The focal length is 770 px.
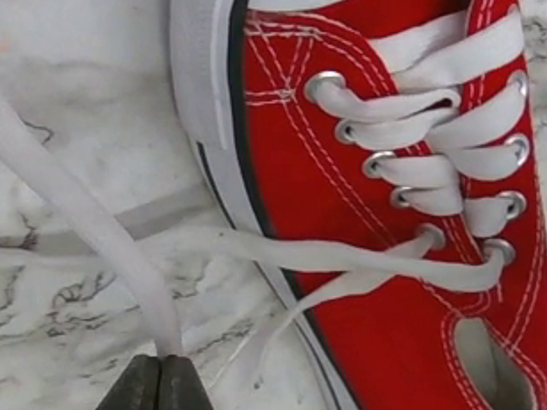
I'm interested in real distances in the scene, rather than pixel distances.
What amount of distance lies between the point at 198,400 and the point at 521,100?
12.2 centimetres

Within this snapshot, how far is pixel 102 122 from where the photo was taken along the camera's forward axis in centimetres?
19.9

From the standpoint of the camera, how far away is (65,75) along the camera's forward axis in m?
0.189

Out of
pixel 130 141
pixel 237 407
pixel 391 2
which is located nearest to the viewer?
pixel 391 2

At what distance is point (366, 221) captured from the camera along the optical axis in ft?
0.720

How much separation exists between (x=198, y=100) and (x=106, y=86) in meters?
0.025

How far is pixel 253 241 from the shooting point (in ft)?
0.687

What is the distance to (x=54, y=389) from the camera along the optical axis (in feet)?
0.724

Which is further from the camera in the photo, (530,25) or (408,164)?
(530,25)

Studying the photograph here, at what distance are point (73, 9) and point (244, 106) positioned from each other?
0.047 metres

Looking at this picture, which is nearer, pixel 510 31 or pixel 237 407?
pixel 510 31

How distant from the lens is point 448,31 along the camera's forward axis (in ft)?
0.633

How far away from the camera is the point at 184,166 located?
21.7 centimetres

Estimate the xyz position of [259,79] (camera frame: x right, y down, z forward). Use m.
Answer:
(-0.004, -0.029, 0.181)

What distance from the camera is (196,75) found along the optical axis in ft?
0.612

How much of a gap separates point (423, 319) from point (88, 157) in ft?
0.361

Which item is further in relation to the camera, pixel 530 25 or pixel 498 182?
pixel 530 25

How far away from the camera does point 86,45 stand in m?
0.189

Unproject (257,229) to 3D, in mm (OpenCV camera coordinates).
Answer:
(-5, 7, 207)

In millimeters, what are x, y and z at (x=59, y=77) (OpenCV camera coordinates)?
(-53, -31, 189)

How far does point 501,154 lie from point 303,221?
2.06 inches

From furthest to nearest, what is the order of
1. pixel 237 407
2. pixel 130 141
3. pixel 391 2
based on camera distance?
pixel 237 407 → pixel 130 141 → pixel 391 2

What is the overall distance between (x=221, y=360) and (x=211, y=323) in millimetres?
16
